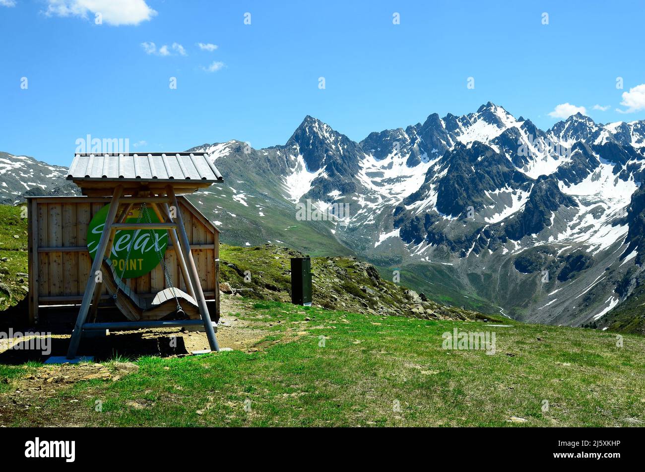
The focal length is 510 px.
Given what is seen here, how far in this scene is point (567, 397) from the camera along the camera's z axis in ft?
46.9

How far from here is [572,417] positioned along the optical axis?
12727 mm

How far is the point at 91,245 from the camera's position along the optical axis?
25031 millimetres

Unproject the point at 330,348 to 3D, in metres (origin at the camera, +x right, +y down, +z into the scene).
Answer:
(0.31, 4.29, 19.52)

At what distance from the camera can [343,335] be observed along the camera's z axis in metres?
22.6

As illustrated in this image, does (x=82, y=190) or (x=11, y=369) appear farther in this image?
(x=82, y=190)

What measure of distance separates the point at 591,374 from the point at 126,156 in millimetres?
18172

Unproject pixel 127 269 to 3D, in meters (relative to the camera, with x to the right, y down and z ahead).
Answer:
(-9.68, 1.65, 25.27)

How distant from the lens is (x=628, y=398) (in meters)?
14.6

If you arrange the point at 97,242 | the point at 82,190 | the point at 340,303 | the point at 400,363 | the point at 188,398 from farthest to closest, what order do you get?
1. the point at 340,303
2. the point at 97,242
3. the point at 82,190
4. the point at 400,363
5. the point at 188,398

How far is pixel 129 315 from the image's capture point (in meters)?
21.6

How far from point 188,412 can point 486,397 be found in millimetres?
7896

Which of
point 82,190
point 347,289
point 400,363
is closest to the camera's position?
point 400,363

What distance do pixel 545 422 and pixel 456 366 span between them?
5.09 m

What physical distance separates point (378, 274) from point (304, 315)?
152 feet

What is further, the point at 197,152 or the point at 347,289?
the point at 347,289

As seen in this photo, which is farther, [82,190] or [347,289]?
[347,289]

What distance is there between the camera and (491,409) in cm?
1300

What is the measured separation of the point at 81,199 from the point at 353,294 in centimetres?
3483

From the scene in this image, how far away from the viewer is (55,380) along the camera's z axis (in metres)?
13.9

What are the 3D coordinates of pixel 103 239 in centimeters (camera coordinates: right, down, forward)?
(-764, 12, 1781)

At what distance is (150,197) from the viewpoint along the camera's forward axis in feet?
61.9
